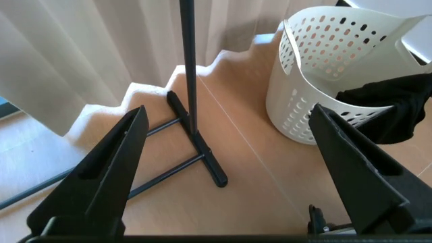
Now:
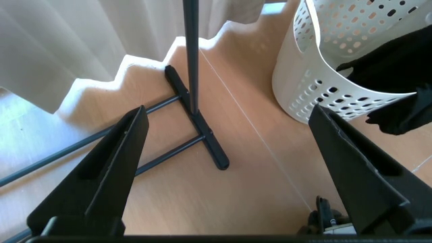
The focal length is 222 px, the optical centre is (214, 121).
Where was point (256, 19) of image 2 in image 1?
[248, 47]
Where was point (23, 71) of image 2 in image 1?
[41, 96]
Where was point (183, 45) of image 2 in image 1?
[183, 71]
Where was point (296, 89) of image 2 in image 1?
[286, 108]
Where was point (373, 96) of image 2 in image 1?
[354, 110]
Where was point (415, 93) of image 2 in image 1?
[392, 106]
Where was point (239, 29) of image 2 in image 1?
[234, 57]
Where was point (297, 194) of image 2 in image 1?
[294, 209]
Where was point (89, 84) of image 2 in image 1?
[97, 110]
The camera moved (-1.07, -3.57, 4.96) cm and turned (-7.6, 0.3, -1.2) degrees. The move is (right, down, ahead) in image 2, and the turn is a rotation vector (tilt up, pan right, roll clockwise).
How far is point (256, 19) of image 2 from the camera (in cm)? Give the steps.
In image 1: (248, 47)
Lens distortion: small
Without the rotation = (248, 47) rotated by (7.6, -0.3, 1.2) degrees = (251, 13)
Parallax in y = 13 − 19 = -6 px, too small to triangulate
Depth by eye ≈ 87.3 cm
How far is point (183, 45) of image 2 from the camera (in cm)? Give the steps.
In image 1: (183, 71)
Lens distortion: small
Without the rotation = (183, 71) rotated by (7.6, -0.3, 1.2) degrees = (182, 38)
Parallax in y = 38 − 45 = -7 px, too small to triangulate
Depth by eye ≈ 85.1 cm
